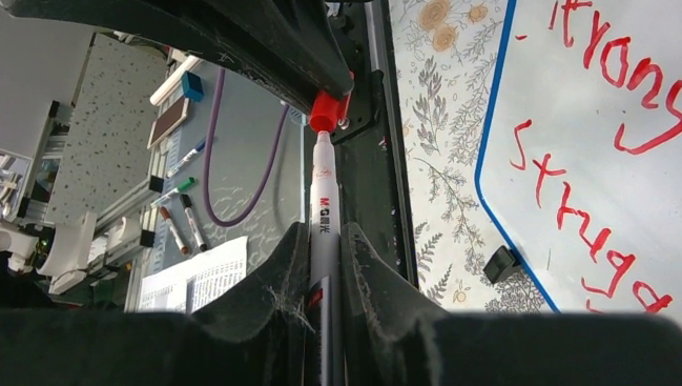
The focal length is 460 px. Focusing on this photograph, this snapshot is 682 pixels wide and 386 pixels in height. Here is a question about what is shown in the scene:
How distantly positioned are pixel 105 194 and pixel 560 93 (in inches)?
88.24

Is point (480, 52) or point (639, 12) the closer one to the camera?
point (639, 12)

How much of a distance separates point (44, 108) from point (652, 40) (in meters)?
2.463

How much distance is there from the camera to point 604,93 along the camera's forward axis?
0.640 ft

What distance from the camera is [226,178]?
2.220 feet

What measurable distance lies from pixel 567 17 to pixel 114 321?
0.224 metres

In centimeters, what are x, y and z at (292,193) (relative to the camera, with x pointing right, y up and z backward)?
(-5.9, 0.0, -55.2)

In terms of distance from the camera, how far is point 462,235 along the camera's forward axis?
0.381m

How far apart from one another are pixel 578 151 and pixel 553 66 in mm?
44

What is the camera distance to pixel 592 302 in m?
0.252

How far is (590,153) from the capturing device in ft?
0.711

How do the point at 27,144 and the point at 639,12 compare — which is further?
the point at 27,144

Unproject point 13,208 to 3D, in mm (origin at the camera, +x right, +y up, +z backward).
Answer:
(-1428, -69, -1922)

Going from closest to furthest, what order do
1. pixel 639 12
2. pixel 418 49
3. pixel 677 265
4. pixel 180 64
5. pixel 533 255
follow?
pixel 639 12
pixel 677 265
pixel 533 255
pixel 418 49
pixel 180 64

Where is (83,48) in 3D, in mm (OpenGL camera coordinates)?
(-1314, 734, -2235)

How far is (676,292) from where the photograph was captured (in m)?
0.192

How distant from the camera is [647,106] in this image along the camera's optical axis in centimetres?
17.6

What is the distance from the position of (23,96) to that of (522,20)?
7.889 ft

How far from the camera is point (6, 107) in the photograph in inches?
77.66

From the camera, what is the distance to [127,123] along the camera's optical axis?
2283mm

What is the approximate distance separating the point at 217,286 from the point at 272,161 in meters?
0.178

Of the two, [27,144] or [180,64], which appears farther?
[27,144]

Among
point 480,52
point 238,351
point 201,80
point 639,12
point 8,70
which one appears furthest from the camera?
point 8,70
